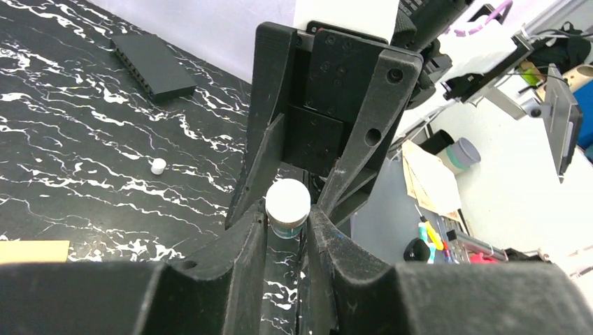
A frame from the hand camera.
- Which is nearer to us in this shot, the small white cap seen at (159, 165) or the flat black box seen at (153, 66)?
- the small white cap
